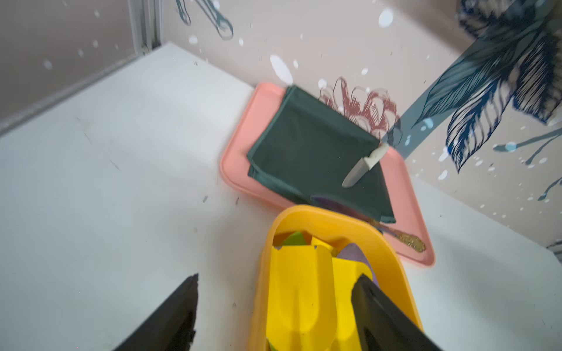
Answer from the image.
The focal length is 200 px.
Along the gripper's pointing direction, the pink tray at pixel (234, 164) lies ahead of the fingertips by nineteen centimetres.
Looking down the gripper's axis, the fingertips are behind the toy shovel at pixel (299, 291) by five centimetres.
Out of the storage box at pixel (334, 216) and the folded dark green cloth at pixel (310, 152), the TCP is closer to the storage box.
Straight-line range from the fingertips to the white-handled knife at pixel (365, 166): thirty-five centimetres.
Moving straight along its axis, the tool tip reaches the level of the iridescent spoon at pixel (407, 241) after eighteen centimetres.
